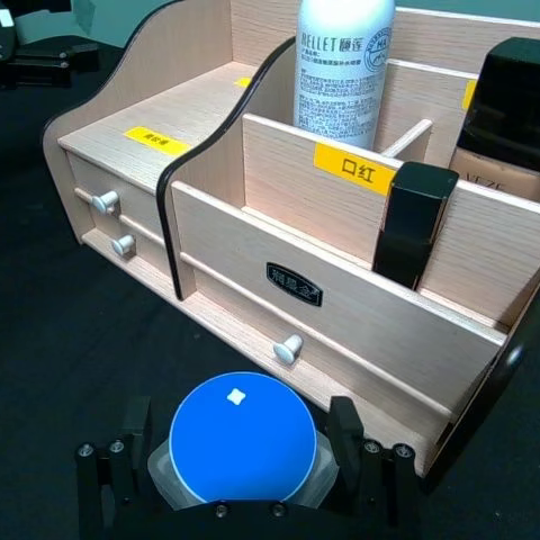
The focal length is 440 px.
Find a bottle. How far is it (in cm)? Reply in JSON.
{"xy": [343, 34], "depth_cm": 19.0}
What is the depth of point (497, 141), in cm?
18.3
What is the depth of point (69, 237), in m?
0.343
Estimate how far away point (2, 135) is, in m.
0.491
